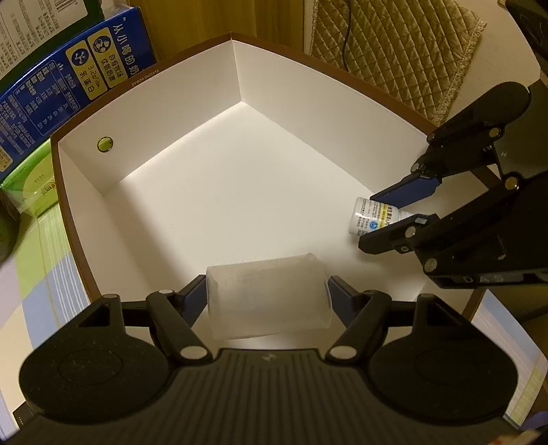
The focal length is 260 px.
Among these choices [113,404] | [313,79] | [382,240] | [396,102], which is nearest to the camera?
[113,404]

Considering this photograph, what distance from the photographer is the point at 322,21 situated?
0.519 metres

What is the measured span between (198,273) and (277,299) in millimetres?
118

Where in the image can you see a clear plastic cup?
(268, 297)

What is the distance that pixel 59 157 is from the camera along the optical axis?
17.9 centimetres

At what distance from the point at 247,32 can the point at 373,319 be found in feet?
2.284

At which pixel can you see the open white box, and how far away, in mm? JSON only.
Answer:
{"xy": [163, 112], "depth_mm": 275}

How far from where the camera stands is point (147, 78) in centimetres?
22.8

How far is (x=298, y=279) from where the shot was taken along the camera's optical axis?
0.484 ft

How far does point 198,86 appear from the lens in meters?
0.284

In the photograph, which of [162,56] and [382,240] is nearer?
[382,240]

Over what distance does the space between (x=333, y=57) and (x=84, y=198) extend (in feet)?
2.197

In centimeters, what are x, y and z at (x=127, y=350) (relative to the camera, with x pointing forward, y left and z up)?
(5.4, 3.8, -3.5)

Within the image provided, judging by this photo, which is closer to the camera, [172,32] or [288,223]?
[288,223]

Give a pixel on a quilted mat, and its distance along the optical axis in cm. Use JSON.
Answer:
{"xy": [393, 45], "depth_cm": 44.5}

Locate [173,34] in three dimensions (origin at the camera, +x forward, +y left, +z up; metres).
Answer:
(0.408, 0.200, 0.388)

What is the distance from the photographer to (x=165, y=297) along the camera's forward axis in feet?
0.315

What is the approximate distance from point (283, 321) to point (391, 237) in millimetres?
82

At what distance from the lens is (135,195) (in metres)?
0.280

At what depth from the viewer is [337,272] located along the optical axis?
0.741ft
